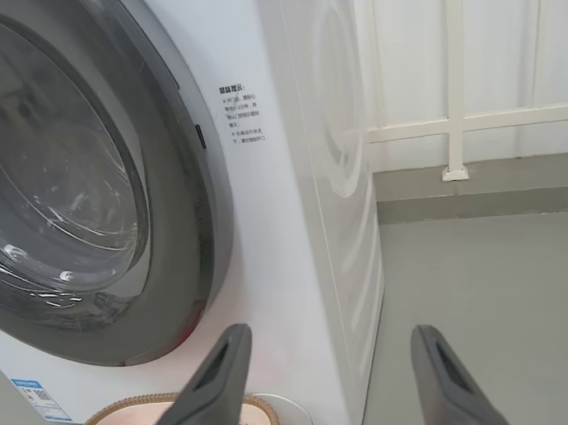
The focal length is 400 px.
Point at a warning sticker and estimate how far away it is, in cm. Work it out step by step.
Position in the image: (236, 97)
Opposite edges: (236, 84), (247, 143)
Size in pixels = sqrt((247 - 236)^2 + (143 - 84)^2) = 60 px
Actual size ≈ 4.5 cm
Distance from the camera = focal length * actual size / size in pixels = 400 * 4.5 / 60 = 30.0 cm
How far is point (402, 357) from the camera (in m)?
0.697
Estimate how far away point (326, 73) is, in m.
0.442
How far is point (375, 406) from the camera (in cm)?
61.7
